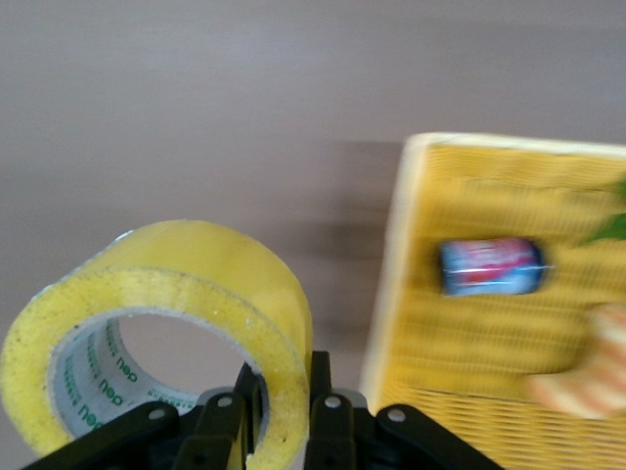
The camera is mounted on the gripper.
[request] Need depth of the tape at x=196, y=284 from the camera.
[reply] 10.9 centimetres
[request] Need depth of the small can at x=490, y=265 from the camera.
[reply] 29.5 centimetres
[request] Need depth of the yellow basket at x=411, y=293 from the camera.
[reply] 34.8 centimetres
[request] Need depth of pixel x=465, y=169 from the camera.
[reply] 30.1 centimetres
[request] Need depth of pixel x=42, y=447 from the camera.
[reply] 12.7 centimetres
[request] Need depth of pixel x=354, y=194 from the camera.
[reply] 33.1 centimetres
